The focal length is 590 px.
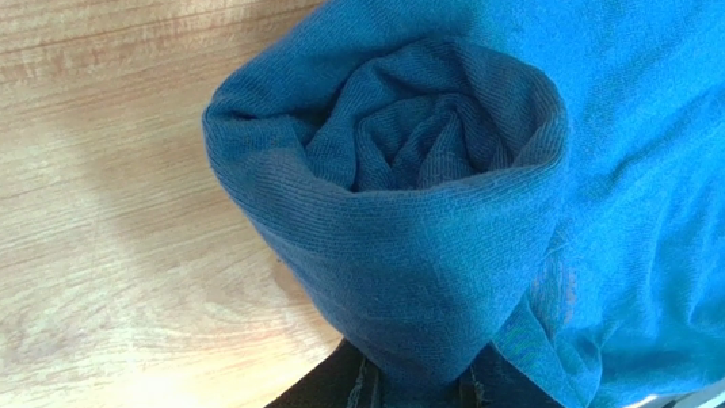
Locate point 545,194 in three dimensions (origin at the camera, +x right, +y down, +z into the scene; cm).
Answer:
(3.3, -0.2, 10.2)

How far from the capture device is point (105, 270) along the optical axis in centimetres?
12.5

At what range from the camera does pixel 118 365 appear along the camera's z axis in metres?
0.14

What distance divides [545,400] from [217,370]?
9.6 centimetres

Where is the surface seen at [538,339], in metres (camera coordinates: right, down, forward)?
(0.056, 0.043, 0.177)

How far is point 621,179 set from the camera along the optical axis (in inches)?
6.20

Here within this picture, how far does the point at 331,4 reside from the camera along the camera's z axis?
110 mm

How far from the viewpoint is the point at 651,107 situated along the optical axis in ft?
0.49

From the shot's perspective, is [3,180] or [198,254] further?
[198,254]

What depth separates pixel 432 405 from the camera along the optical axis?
0.11m

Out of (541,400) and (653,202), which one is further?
(653,202)

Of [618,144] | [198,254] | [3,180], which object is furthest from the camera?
[618,144]

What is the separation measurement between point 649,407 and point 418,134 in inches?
10.33

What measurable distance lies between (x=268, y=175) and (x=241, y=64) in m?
0.02

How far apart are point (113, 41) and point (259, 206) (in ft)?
0.12

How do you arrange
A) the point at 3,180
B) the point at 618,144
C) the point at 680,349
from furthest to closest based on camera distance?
the point at 680,349, the point at 618,144, the point at 3,180

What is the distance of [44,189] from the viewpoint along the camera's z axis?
0.368ft

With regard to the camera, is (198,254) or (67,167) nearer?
(67,167)

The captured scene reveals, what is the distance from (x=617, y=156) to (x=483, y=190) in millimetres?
77

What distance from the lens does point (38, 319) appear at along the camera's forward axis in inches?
4.95

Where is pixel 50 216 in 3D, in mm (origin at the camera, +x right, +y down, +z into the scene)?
(-58, 3, 115)

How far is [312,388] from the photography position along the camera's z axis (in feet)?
0.30

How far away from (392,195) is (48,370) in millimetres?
92
